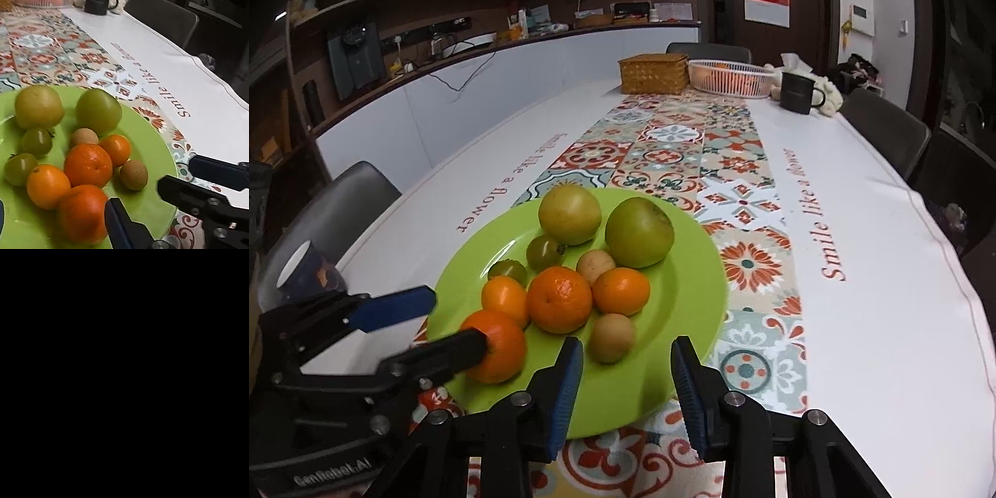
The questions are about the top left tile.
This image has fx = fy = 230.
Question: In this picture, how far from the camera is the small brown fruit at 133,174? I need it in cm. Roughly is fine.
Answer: 19 centimeters.

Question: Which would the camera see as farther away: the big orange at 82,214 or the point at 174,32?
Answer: The point at 174,32.

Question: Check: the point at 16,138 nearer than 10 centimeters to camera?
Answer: No.

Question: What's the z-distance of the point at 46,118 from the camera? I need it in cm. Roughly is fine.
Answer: 20 centimeters.

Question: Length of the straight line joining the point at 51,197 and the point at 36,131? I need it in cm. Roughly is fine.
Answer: 7 centimeters.

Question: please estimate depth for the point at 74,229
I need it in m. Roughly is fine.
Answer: 0.13 meters.

